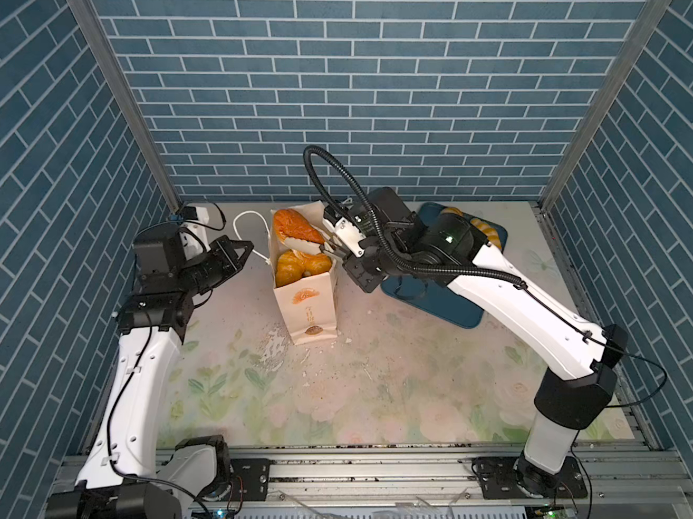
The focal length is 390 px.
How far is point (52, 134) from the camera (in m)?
0.755
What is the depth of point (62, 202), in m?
0.782
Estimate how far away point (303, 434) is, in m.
0.812
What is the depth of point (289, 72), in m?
0.957
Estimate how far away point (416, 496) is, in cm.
74.0
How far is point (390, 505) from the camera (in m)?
0.725
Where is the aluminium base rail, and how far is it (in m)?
(279, 498), 0.735 m
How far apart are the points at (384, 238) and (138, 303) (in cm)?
34.4
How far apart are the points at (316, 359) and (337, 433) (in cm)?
17.0
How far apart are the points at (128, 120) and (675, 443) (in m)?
1.462
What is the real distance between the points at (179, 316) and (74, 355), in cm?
44.3
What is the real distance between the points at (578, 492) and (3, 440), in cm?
102.5
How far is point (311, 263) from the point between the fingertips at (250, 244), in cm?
18.1
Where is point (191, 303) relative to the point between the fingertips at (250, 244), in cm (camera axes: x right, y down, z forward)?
-4.4, 8.6, -17.7
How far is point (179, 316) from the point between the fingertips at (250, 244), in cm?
24.6
